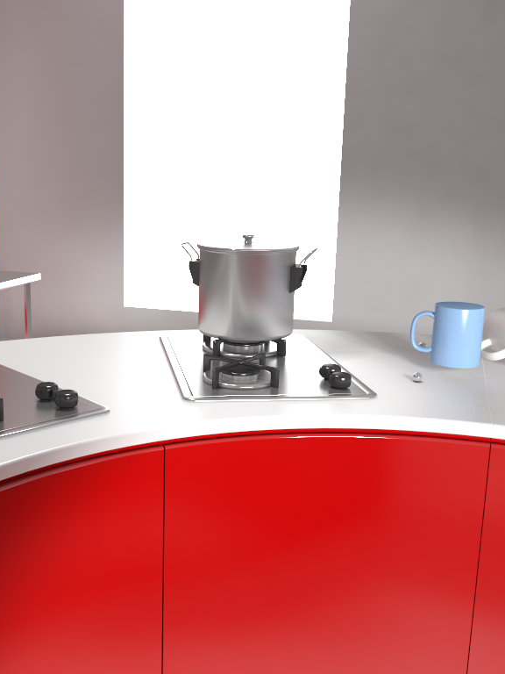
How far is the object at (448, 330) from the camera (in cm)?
131.8
